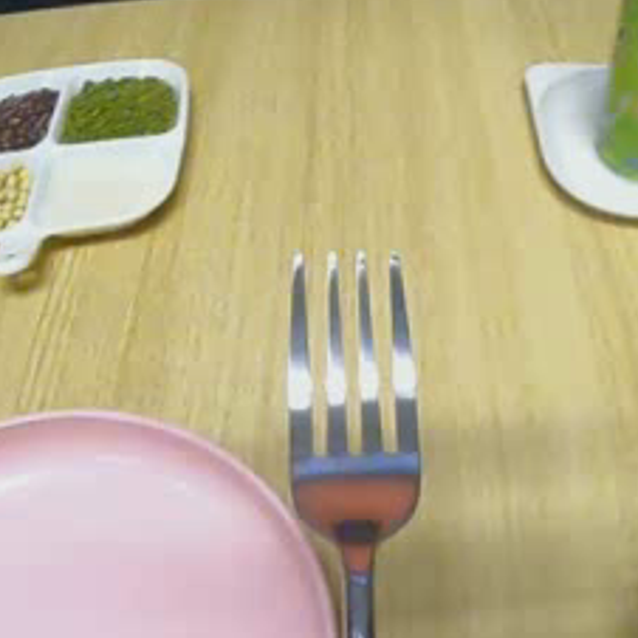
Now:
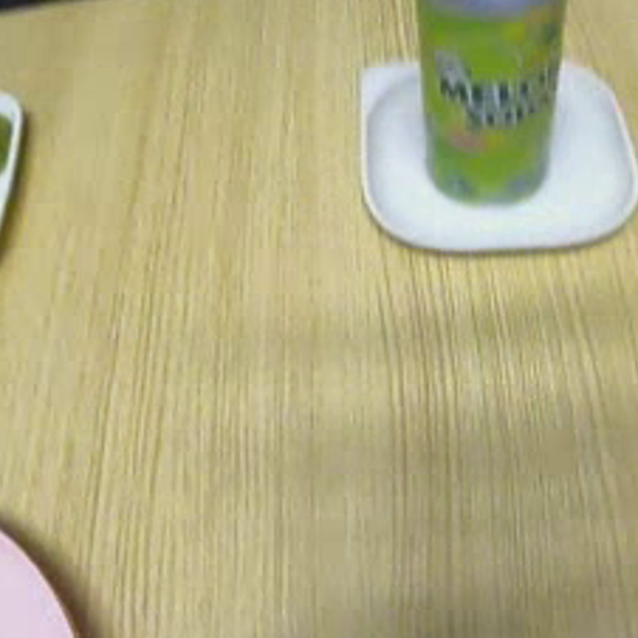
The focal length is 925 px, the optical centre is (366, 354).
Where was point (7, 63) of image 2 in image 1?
[154, 40]
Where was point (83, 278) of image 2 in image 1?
[264, 227]
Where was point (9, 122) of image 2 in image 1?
[174, 86]
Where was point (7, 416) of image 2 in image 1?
[192, 350]
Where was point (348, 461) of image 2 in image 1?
[561, 398]
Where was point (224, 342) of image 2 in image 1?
[422, 290]
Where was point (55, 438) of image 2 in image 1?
[248, 372]
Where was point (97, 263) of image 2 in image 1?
[278, 217]
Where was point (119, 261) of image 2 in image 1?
[303, 215]
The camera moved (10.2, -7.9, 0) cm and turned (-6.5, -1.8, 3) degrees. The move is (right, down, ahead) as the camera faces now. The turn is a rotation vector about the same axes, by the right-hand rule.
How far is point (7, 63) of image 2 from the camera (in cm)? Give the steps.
Same point in image 1: (154, 40)
Lens distortion: too large to triangulate
Depth by eye ≈ 57.5 cm
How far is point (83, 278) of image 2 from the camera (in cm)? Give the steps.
Same point in image 1: (264, 227)
Lens distortion: too large to triangulate
Depth by eye ≈ 45.7 cm
